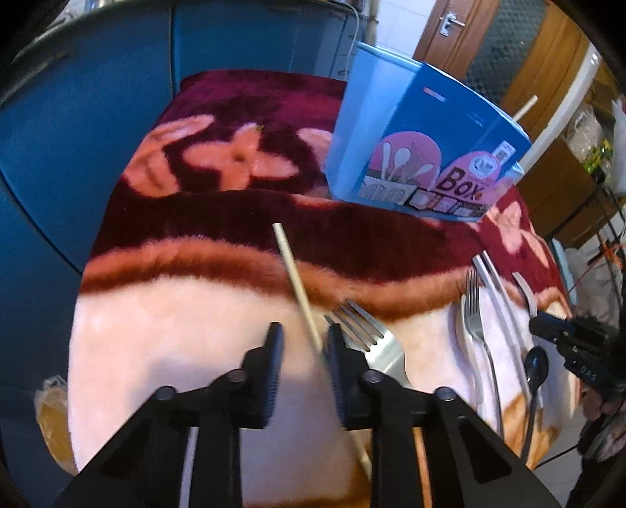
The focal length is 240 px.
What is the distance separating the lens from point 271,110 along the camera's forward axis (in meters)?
0.23

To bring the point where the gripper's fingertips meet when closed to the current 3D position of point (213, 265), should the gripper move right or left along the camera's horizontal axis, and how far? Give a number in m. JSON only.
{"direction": "left", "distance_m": 0.055}

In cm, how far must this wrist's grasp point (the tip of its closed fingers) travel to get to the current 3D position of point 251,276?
4.4

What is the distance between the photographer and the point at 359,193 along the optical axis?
178mm

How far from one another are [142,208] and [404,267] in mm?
196

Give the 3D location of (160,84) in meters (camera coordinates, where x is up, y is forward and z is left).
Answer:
(0.362, 0.304, 0.290)

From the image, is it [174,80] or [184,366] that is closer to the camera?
[184,366]

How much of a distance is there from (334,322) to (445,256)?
119 millimetres

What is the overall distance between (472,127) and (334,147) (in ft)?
0.37

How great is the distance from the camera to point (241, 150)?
194 millimetres

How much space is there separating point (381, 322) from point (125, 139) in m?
0.52

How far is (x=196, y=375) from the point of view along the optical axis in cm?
10.6

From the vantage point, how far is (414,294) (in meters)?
0.15

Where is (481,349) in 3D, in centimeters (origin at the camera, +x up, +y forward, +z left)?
(-6.3, 14.2, -13.3)

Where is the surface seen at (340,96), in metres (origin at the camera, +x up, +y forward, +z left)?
(0.259, 0.296, -0.049)

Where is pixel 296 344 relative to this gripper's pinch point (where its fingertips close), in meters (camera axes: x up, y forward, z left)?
(-0.006, -0.006, 0.006)

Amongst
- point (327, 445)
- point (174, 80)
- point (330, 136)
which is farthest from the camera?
point (174, 80)

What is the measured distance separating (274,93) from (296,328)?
0.30m

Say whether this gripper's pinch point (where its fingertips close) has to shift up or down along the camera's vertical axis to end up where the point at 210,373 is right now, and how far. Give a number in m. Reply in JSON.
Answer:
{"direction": "down", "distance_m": 0.019}

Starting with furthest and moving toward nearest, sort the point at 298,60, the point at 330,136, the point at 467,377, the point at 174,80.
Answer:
the point at 298,60 > the point at 174,80 > the point at 330,136 > the point at 467,377

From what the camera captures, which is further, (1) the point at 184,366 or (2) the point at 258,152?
(2) the point at 258,152

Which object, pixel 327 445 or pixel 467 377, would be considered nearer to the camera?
pixel 327 445

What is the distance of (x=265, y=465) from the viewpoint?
9.0 cm

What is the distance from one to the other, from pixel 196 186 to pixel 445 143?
19.1cm

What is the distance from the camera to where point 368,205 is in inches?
7.27

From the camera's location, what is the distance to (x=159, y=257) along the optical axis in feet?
0.43

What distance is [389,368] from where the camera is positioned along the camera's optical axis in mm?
122
